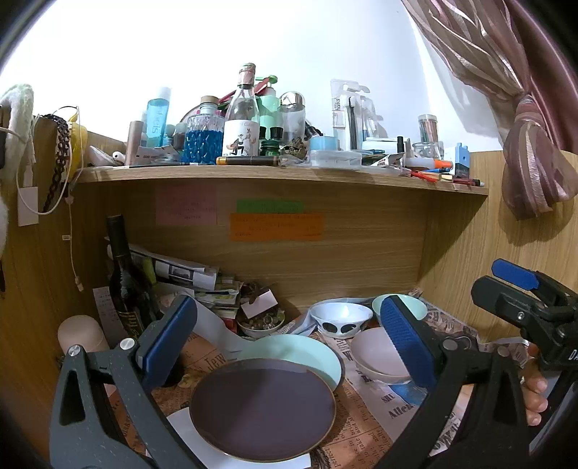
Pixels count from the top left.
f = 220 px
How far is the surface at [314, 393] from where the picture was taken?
Depth: 0.254 m.
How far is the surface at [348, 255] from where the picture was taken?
Depth: 0.516 m.
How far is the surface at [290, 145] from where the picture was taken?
Depth: 0.343 m.
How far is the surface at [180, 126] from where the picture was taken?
Depth: 0.354 m.
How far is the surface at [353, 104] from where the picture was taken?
Depth: 0.401 m.
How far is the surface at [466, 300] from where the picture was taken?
Depth: 0.363 m.
